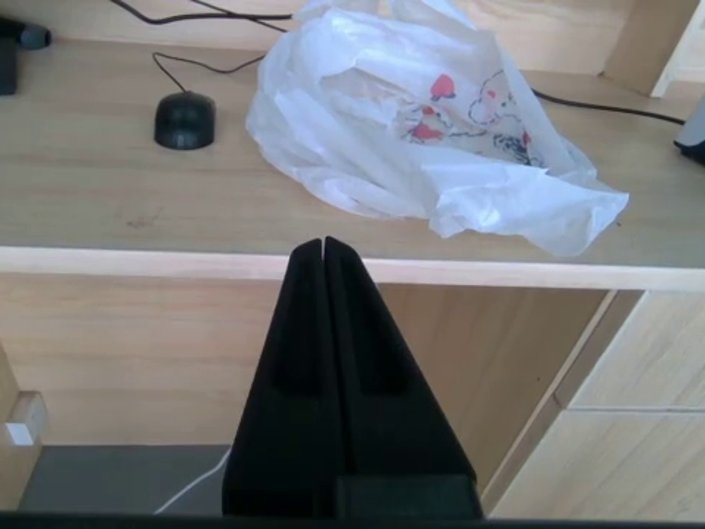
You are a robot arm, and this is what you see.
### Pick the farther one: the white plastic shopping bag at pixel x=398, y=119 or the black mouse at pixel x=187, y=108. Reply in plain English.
Comparing the black mouse at pixel x=187, y=108 and the white plastic shopping bag at pixel x=398, y=119, the more distant object is the white plastic shopping bag.

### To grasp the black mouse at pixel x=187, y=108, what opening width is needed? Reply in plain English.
The estimated width of the black mouse at pixel x=187, y=108 is 2.0in.

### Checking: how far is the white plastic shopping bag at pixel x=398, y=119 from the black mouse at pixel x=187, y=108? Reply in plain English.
The Euclidean distance from the white plastic shopping bag at pixel x=398, y=119 to the black mouse at pixel x=187, y=108 measures 8.9in.

